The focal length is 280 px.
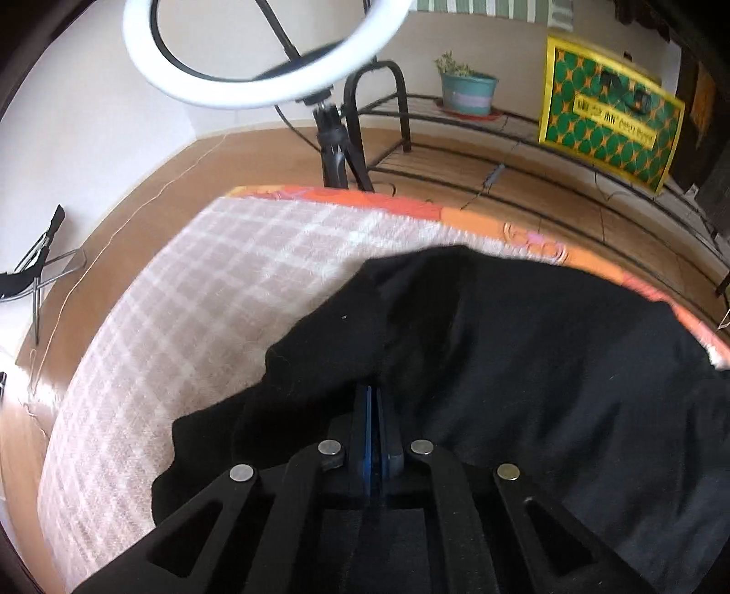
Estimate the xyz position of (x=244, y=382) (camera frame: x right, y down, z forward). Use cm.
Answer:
(-7.5, 4.1, 15.8)

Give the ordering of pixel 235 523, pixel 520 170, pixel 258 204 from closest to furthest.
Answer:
pixel 235 523 → pixel 258 204 → pixel 520 170

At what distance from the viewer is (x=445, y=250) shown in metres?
0.173

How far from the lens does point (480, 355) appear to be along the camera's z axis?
122 mm

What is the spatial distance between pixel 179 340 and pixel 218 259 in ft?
0.293

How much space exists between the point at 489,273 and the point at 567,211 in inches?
30.58

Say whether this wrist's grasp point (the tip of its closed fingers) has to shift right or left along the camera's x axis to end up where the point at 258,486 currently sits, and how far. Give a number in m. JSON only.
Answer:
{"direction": "left", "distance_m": 0.031}

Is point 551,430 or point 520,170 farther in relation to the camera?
point 520,170

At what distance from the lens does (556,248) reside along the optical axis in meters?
0.174

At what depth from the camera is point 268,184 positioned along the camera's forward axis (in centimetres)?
92.0

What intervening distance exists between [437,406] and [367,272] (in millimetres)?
93

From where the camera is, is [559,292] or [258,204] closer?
[559,292]

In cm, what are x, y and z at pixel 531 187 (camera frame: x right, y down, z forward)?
(51.3, -39.8, 70.0)

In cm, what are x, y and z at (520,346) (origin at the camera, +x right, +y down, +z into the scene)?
(7.3, 1.5, 11.9)

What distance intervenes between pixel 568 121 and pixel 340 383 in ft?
2.203

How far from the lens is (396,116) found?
1.957 feet

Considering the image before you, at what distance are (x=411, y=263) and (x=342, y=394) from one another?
93 millimetres

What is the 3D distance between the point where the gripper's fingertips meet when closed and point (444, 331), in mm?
47

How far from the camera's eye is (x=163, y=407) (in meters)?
0.158

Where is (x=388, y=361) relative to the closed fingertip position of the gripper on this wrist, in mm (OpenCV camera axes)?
(10, -14, 10)

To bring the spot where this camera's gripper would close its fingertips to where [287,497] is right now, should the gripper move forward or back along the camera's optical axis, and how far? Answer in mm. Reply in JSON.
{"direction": "back", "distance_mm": 74}

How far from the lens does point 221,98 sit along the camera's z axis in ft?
0.562

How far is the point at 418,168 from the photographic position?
81.9 cm

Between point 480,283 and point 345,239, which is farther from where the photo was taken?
point 345,239

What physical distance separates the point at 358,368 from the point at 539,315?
0.094 meters

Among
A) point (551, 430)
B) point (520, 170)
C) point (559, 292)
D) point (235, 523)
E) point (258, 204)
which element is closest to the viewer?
point (235, 523)

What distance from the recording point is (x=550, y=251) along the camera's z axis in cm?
17.4
